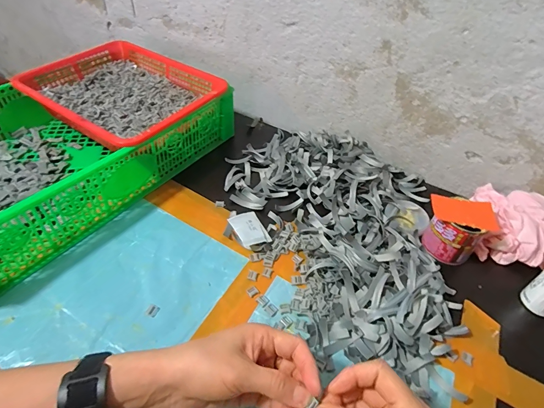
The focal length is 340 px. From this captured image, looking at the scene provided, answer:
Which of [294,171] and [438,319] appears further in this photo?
[294,171]

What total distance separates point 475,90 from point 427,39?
101mm

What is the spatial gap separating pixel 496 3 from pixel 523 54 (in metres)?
0.076

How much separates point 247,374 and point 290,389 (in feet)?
0.121

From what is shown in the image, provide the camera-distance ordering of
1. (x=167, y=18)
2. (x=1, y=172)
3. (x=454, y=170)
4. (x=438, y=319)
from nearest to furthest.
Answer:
(x=438, y=319), (x=1, y=172), (x=454, y=170), (x=167, y=18)

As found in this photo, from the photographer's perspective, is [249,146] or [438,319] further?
[249,146]

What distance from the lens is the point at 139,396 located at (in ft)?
0.917

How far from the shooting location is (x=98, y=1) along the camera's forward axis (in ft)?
2.444

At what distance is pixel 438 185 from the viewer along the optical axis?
599 mm

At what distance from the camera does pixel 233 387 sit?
27.0 centimetres

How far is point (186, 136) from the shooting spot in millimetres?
556

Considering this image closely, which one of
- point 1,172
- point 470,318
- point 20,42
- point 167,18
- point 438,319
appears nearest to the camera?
point 438,319

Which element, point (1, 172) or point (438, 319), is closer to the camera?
point (438, 319)

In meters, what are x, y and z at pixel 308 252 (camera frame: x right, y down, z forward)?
(0.050, 0.065, 0.463)

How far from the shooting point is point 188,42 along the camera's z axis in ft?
2.245

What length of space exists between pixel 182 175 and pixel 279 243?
0.723 feet

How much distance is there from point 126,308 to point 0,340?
0.405ft

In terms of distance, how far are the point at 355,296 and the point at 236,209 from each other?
21.2 centimetres

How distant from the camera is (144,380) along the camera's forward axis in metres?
0.279

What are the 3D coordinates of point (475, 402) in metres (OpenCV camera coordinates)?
(0.208, 0.202, 0.356)

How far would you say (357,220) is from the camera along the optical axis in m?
0.510

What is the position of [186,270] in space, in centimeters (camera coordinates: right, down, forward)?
(-11.0, 8.4, 43.9)

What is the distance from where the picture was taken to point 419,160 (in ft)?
1.925
